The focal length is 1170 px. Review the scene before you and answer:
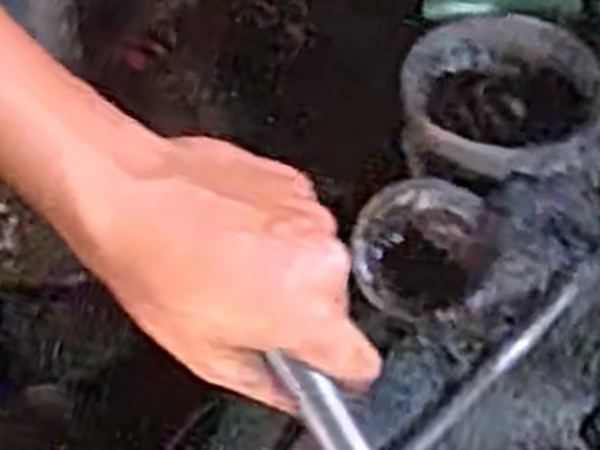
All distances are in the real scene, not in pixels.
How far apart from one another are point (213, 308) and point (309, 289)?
0.118 feet

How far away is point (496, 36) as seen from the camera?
0.82 meters

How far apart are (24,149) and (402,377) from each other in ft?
1.38

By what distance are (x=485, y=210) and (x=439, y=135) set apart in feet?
0.18

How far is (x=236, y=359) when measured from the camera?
18.07 inches

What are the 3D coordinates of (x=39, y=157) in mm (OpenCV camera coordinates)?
(-94, -24, 414)

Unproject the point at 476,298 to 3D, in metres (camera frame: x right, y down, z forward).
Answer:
(0.102, 0.044, 0.723)

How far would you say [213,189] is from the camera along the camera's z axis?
0.45 m

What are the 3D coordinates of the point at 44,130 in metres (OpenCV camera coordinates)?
(-0.092, -0.034, 0.413)

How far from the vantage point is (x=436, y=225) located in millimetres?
767

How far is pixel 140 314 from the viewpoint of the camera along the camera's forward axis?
1.446 feet

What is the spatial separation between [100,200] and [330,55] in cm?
114.6

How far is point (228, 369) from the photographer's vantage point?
1.516 ft

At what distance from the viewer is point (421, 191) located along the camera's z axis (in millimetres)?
763

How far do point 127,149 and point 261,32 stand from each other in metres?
1.11

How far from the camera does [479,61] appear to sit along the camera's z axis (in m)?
0.83

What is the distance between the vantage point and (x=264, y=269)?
17.13 inches

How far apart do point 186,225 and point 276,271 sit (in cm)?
3.7
